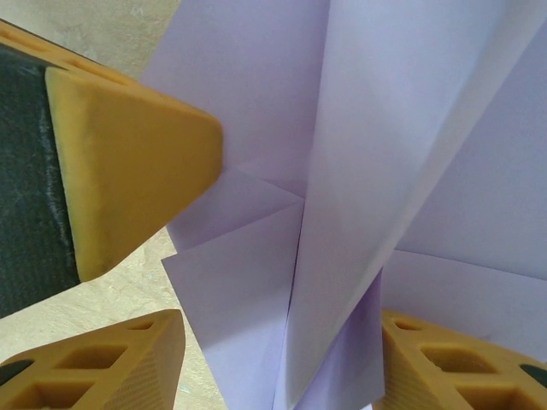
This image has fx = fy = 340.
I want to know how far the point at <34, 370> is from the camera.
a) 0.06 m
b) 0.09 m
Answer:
a)
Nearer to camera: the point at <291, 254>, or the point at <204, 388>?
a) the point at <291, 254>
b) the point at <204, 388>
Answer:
a)
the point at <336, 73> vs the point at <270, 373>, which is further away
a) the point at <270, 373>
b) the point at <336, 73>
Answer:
a)
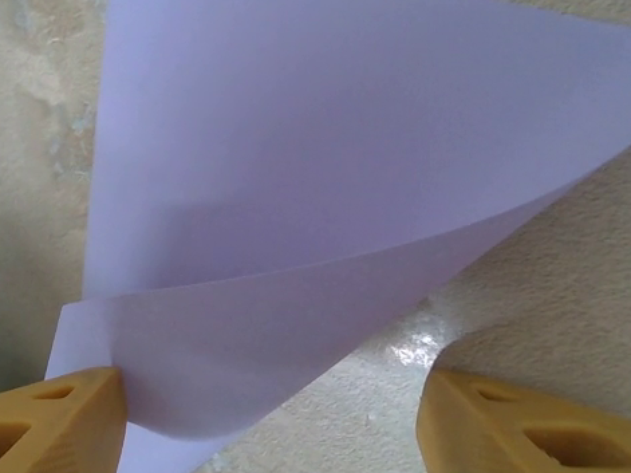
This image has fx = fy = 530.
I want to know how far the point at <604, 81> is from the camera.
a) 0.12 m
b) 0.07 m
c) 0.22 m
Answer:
b)
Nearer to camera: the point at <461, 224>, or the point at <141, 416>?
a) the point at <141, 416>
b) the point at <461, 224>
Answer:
b)
